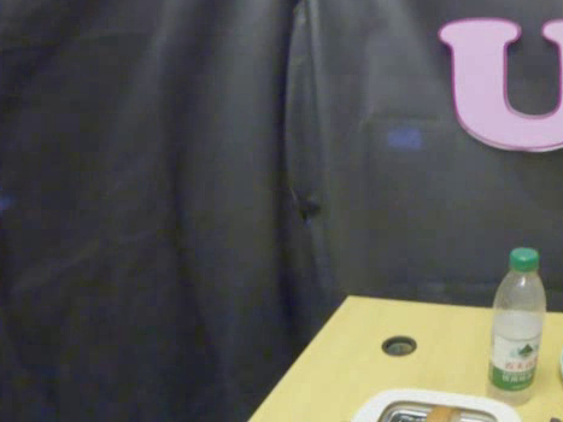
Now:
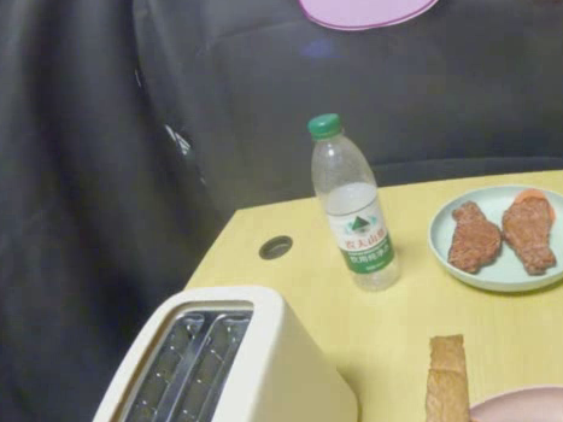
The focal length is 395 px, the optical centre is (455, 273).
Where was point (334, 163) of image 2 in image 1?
[522, 293]
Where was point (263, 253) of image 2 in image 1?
[385, 348]
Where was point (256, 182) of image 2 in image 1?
[371, 272]
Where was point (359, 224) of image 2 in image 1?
[525, 350]
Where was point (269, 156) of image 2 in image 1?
[390, 250]
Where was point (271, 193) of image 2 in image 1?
[385, 287]
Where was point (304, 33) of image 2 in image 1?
[452, 135]
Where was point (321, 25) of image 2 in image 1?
[471, 135]
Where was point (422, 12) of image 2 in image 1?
out of view
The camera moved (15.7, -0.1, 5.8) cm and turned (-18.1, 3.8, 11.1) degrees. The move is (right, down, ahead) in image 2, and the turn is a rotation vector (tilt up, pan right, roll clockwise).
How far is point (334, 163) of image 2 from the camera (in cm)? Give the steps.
Same point in image 1: (522, 293)
Lens distortion: too large to triangulate
Depth by eye ≈ 36.7 cm
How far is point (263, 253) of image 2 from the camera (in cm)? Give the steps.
Same point in image 1: (385, 348)
Lens distortion: too large to triangulate
Depth by eye ≈ 58.4 cm
